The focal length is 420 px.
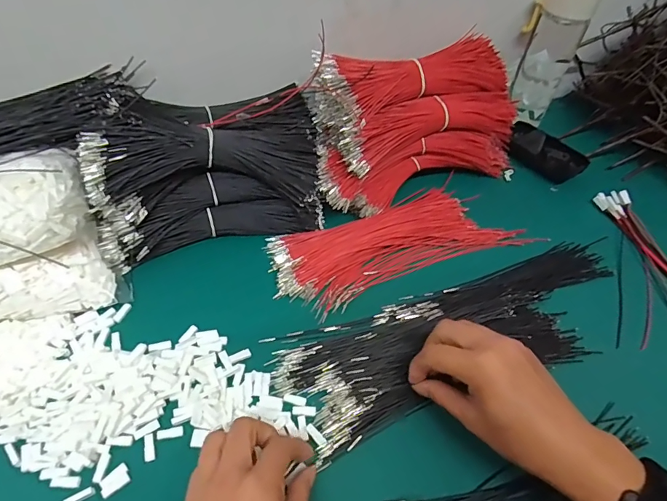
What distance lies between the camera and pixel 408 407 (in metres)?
0.353

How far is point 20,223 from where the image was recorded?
0.345 meters

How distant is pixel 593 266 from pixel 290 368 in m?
0.342

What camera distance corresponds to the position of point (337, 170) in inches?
18.76

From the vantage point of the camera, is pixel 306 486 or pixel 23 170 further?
pixel 23 170

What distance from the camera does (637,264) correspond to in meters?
0.457

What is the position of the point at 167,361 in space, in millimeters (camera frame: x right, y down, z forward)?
(-145, 97, 369)

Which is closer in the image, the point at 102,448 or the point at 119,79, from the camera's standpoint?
the point at 102,448

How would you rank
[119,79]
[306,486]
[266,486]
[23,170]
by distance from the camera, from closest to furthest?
[266,486], [306,486], [23,170], [119,79]

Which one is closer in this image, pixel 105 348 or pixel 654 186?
pixel 105 348

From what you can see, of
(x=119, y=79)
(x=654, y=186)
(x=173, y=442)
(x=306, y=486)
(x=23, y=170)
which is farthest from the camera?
(x=654, y=186)

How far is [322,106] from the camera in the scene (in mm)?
464

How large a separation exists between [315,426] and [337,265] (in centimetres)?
15.9

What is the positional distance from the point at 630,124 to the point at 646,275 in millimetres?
244

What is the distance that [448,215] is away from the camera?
0.483 meters

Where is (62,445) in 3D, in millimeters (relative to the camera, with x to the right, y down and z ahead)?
(-209, 150, 325)

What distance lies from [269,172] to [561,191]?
14.61 inches

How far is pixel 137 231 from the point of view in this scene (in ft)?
1.367

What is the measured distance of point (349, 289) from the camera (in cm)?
42.6

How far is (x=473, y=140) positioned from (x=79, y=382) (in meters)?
0.480

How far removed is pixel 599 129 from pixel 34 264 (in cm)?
71.4

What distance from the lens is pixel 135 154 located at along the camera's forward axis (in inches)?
15.62

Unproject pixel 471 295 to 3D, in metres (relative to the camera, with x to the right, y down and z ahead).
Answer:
(0.138, 0.045, 0.421)
